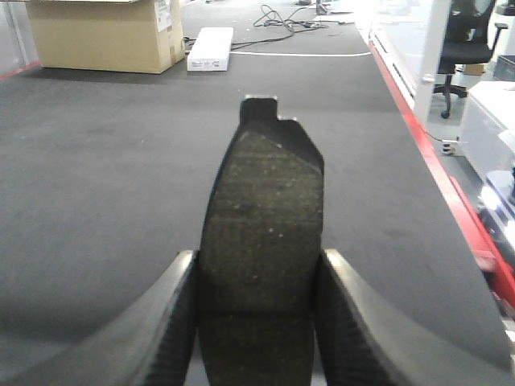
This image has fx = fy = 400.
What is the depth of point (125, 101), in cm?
110.3
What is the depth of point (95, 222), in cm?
62.0
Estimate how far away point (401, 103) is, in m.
1.072
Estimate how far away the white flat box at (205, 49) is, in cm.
144.6
